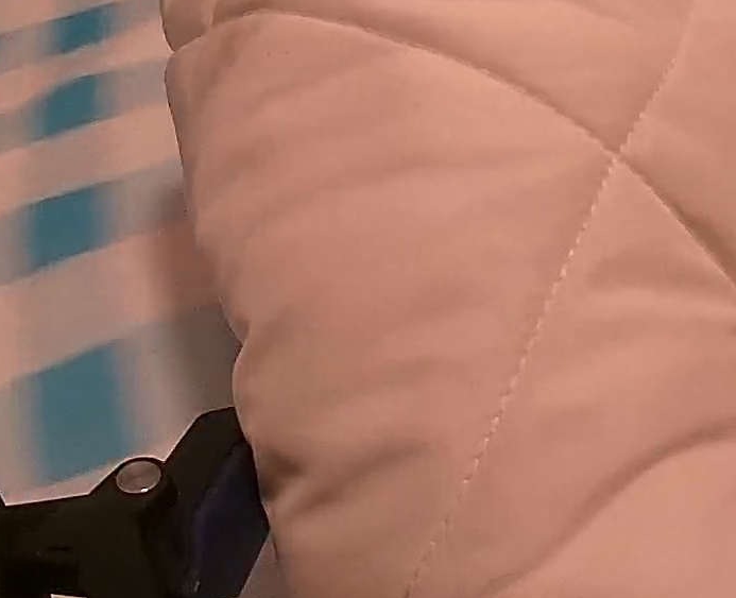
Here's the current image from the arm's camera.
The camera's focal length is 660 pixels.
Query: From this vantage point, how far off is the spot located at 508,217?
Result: 3.4 inches
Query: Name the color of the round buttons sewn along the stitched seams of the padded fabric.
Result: The padded fabric's seams have no visible buttons, only lines of stitching.
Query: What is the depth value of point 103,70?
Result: 16.8 inches
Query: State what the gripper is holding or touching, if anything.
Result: Apparently the edge of the padded fabric
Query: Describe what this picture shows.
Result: A pinkish-beige quilted padded fabric item fills most of the view, with a blue and pale checked or striped surface behind it and part of a dark gripper at the lower left.
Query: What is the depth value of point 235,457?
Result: 4.0 inches
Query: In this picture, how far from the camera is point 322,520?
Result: 3.5 inches
